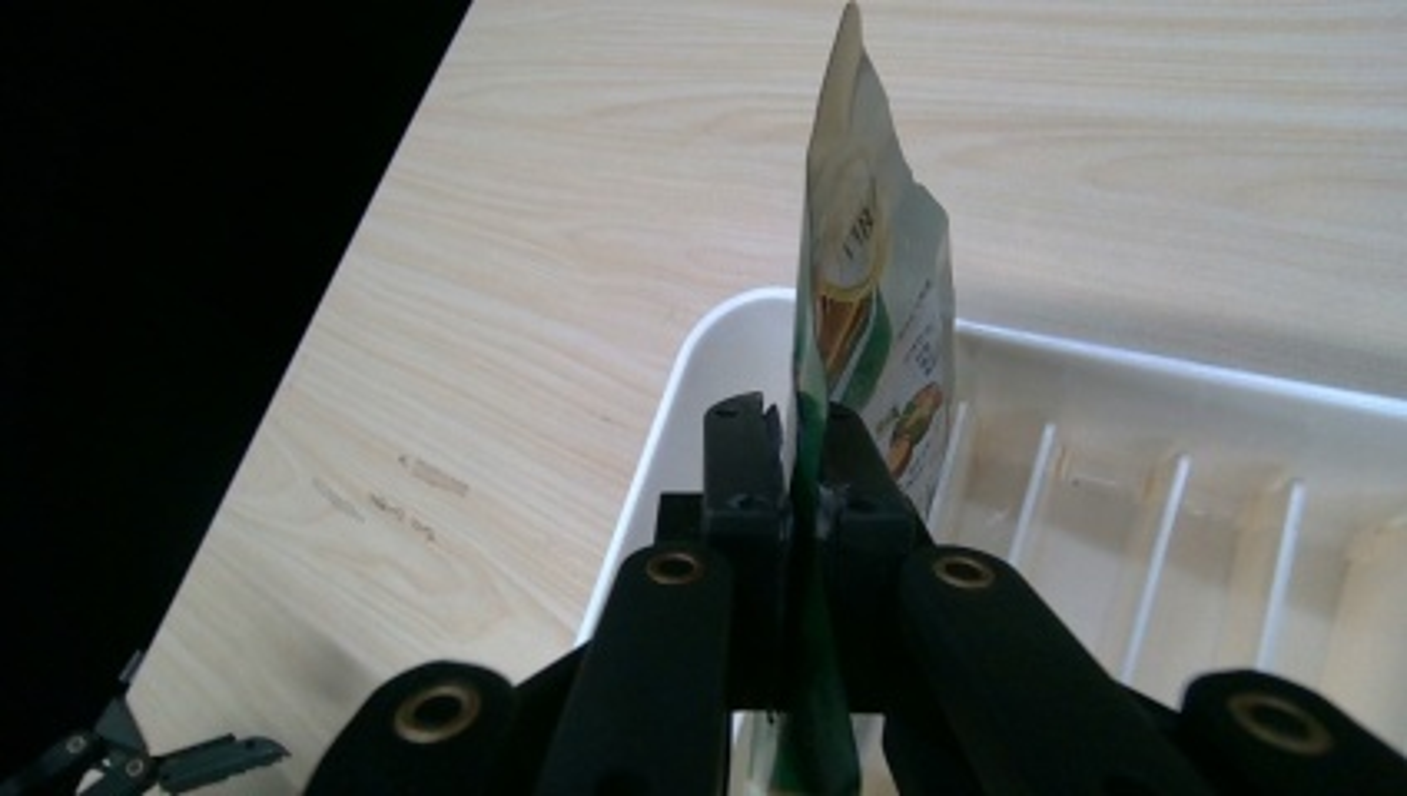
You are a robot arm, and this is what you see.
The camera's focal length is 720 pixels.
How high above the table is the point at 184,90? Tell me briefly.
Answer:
Its height is 5.2 centimeters.
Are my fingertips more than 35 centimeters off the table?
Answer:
No
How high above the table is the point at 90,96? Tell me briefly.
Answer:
It's 8.7 centimeters up.
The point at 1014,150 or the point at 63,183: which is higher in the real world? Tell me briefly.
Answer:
It's the point at 63,183.
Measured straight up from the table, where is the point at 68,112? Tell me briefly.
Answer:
Its height is 9.2 centimeters.
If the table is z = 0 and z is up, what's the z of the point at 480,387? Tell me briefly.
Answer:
Its height is 0.0 centimeters.
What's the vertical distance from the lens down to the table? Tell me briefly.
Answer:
The camera is at 25.0 centimeters.
